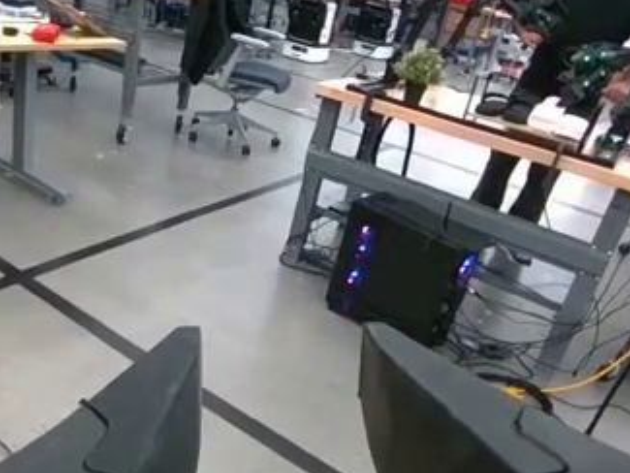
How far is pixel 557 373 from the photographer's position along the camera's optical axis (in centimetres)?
258.4

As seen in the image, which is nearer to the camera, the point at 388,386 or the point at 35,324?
the point at 388,386

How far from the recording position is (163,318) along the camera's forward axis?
2.279 metres

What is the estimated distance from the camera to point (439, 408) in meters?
0.077

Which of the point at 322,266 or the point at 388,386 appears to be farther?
the point at 322,266

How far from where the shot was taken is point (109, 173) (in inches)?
134.70

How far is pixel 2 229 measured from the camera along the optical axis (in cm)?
256.3

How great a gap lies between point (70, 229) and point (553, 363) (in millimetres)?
2083

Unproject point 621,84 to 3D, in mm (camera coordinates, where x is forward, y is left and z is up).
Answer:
(2522, -1115, 563)

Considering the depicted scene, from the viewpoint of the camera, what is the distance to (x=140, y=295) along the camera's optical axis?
2.388 m

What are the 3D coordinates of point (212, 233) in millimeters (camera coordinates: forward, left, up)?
(3041, 512, 13)

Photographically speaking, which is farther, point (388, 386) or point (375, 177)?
point (375, 177)

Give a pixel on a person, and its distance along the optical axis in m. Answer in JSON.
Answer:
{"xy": [588, 8], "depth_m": 2.589}

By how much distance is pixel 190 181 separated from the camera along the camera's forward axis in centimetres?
361.2

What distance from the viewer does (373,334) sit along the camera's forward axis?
0.102 metres

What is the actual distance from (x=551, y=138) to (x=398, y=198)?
58.3 cm

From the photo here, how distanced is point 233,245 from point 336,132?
0.726m

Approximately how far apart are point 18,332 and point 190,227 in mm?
1193
